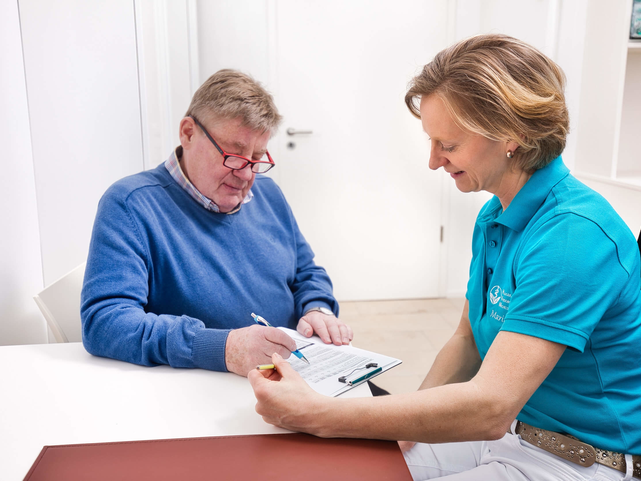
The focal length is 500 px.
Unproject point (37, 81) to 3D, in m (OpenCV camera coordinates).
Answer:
(-0.86, -0.48, 1.51)

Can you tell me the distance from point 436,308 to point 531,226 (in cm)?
256

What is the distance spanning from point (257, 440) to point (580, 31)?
2399 millimetres

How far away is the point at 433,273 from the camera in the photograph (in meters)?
3.54

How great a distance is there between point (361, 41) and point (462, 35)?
66cm

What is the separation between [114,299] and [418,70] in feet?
2.57

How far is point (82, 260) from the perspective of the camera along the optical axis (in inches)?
68.7

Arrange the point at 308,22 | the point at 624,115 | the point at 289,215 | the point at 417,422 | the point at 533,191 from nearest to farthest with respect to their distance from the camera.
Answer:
1. the point at 417,422
2. the point at 533,191
3. the point at 289,215
4. the point at 624,115
5. the point at 308,22

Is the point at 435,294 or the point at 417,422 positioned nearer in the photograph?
the point at 417,422

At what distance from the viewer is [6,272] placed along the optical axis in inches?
52.4

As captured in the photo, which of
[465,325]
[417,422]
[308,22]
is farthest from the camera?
[308,22]

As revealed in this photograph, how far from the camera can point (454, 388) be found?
2.60 ft

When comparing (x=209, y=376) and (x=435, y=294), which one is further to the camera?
(x=435, y=294)

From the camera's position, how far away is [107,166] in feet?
6.19

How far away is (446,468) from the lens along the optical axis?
1013mm

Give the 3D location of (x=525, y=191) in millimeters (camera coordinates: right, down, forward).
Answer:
(378, -90, 934)

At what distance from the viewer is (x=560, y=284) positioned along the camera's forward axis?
2.58ft

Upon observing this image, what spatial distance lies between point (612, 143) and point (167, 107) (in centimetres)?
199

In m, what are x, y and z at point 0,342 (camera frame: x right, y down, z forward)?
(-0.82, 0.26, 1.27)

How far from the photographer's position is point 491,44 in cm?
92

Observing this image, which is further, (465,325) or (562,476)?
(465,325)

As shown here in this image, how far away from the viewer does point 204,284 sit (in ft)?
4.06

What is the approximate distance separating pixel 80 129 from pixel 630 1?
2.10 meters
